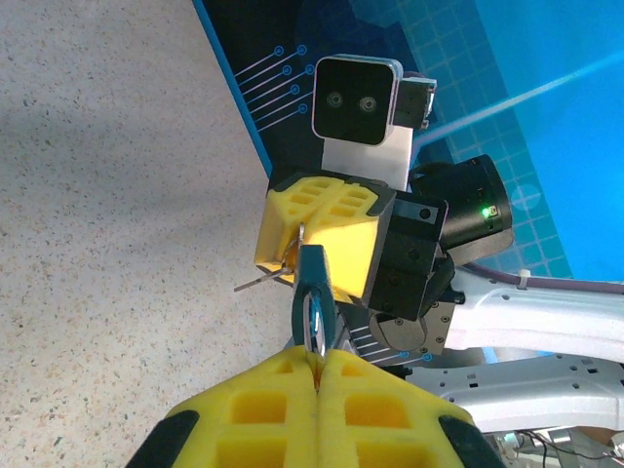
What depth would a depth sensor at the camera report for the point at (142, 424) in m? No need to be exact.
~0.28 m.
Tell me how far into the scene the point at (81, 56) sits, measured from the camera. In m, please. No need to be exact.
~0.35 m.
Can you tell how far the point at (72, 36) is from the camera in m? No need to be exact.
~0.35 m.
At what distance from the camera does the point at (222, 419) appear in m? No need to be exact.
~0.06 m.
